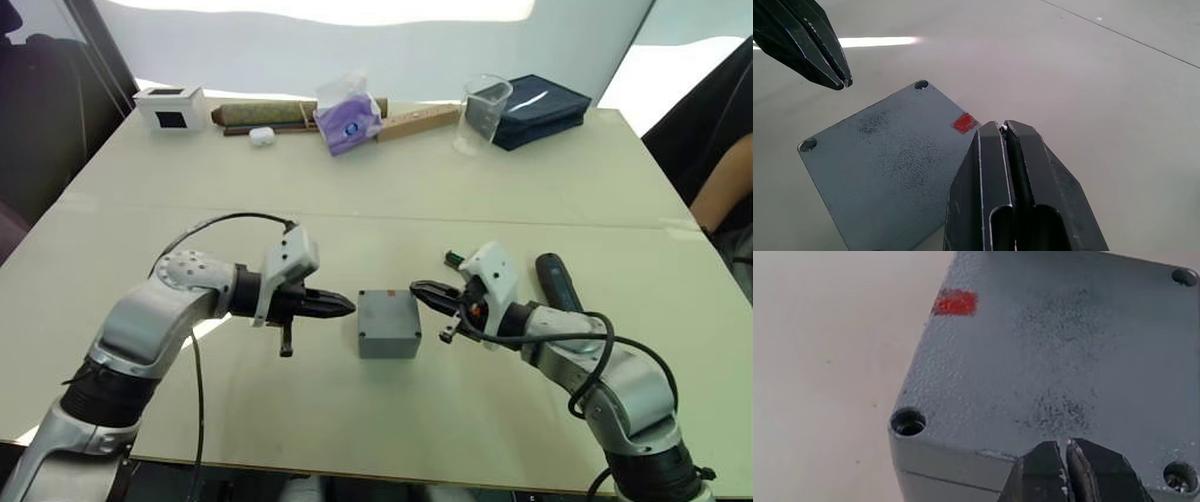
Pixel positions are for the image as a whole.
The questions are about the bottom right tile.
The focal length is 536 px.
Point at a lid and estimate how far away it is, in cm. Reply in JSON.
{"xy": [1053, 356], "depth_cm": 13.2}
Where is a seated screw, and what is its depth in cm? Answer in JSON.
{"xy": [1176, 478], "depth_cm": 11.8}
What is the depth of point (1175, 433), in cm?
12.1
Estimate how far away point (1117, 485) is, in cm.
7.4
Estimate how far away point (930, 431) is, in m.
0.115
